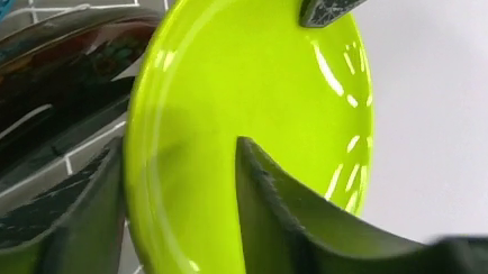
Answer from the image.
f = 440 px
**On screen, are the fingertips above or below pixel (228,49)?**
below

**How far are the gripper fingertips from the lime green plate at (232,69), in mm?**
41

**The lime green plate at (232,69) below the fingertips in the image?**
no

